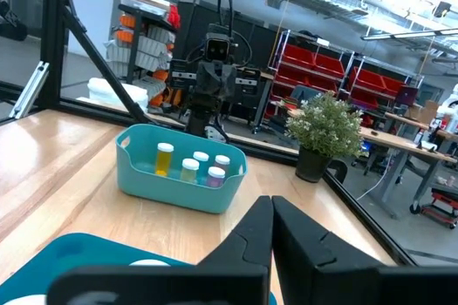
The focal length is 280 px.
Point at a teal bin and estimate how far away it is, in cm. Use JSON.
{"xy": [142, 184], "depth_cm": 41.0}
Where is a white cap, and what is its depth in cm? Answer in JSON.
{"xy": [164, 147], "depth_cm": 47.8}
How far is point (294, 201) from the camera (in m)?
0.578
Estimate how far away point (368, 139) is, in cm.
256.0
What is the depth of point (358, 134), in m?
0.640
